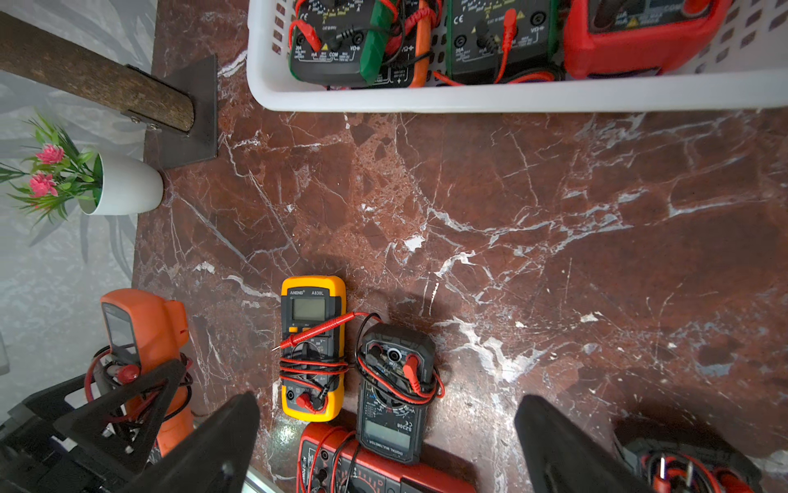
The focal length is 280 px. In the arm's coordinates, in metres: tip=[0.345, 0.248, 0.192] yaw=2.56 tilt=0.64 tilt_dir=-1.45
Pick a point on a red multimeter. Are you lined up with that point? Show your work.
Red multimeter: pixel (625, 38)
Going straight down, the gripper lands at: (472, 308)
Error right in the image ≈ 0.096 m
Error up in the image ≈ 0.166 m
Image right, in the arm's axes = (cos(yaw), sin(yaw)) = (cos(2.56), sin(2.56)) = (-0.836, 0.549)
Image up, in the arm's axes = (-sin(yaw), cos(yaw)) = (-0.549, -0.836)
Move = error right * image right + error up * image up = 0.096 * (-0.836, 0.549) + 0.166 * (-0.549, -0.836) = (-0.171, -0.086) m
Target = tip + move = (0.345, 0.248) + (-0.171, -0.086) = (0.174, 0.162) m
Distance to move = sqrt((-0.171)^2 + (-0.086)^2) = 0.191 m
Lined up (within 0.02 m)? 0.191 >= 0.02, so no
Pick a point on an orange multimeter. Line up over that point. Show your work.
Orange multimeter: pixel (146, 322)
Going straight down, the gripper lands at: (472, 308)
Error right in the image ≈ -0.249 m
Error up in the image ≈ -0.008 m
Image right, in the arm's axes = (cos(yaw), sin(yaw)) = (cos(2.56), sin(2.56)) = (-0.836, 0.549)
Image up, in the arm's axes = (-sin(yaw), cos(yaw)) = (-0.549, -0.836)
Move = error right * image right + error up * image up = -0.249 * (-0.836, 0.549) + (-0.008) * (-0.549, -0.836) = (0.213, -0.130) m
Target = tip + move = (0.345, 0.248) + (0.213, -0.130) = (0.558, 0.118) m
Distance to move = sqrt(0.213^2 + (-0.130)^2) = 0.250 m
Lined up before moving (within 0.02 m)? 0.250 >= 0.02, so no
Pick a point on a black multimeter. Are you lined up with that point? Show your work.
Black multimeter: pixel (390, 423)
Going straight down, the gripper lands at: (472, 308)
Error right in the image ≈ -0.069 m
Error up in the image ≈ -0.101 m
Image right, in the arm's axes = (cos(yaw), sin(yaw)) = (cos(2.56), sin(2.56)) = (-0.836, 0.549)
Image up, in the arm's axes = (-sin(yaw), cos(yaw)) = (-0.549, -0.836)
Move = error right * image right + error up * image up = -0.069 * (-0.836, 0.549) + (-0.101) * (-0.549, -0.836) = (0.113, 0.047) m
Target = tip + move = (0.345, 0.248) + (0.113, 0.047) = (0.458, 0.295) m
Distance to move = sqrt(0.113^2 + 0.047^2) = 0.122 m
Lined up (within 0.02 m)? 0.122 >= 0.02, so no
